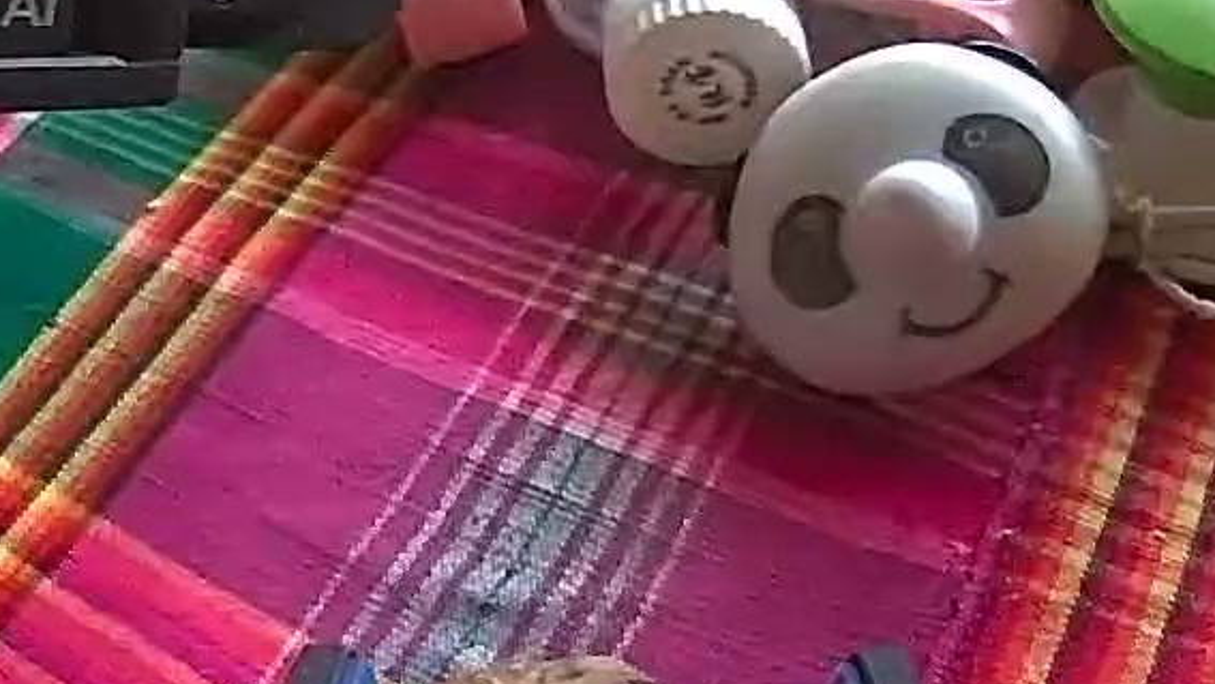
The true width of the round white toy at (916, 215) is 0.044m.
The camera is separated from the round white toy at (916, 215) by 0.137m.
